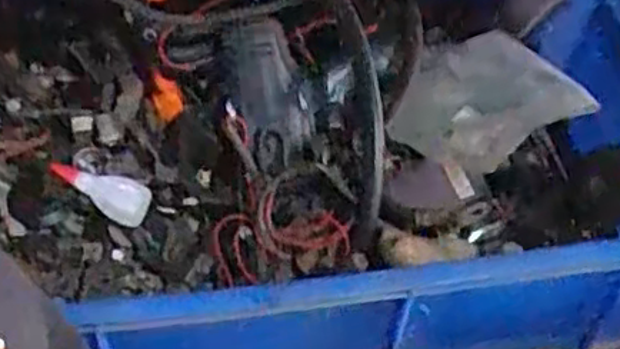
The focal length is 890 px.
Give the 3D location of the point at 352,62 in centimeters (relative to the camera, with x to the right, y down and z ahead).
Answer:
(3.6, -9.6, 75.9)

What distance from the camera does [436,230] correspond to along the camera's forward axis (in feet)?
2.07

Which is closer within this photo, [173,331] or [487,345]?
[173,331]

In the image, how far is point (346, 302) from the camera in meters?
0.59

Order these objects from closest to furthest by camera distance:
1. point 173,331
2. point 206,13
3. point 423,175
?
point 173,331, point 423,175, point 206,13

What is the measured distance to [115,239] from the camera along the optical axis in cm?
75.5

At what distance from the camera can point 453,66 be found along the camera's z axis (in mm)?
726

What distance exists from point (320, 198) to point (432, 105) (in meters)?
0.12

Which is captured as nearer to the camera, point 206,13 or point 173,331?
point 173,331

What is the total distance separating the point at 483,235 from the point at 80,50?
391 mm

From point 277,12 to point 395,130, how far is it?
0.497 ft

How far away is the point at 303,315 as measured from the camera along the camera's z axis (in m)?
0.59

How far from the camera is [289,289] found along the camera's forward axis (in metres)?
0.57

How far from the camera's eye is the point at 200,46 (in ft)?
2.50

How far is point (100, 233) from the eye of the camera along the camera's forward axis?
76.3 centimetres

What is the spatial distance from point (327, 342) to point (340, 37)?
0.926 ft

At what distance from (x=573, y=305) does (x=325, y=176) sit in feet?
0.68

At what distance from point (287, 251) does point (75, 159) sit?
0.23 meters

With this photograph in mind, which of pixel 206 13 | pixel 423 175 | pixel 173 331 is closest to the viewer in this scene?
pixel 173 331

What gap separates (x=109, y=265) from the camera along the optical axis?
0.75 m

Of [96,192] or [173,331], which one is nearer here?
[173,331]

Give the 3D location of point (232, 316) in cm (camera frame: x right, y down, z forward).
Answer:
(-5.0, 9.1, 57.6)

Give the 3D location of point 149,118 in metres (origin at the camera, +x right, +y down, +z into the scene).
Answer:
(-0.148, -0.052, 0.822)
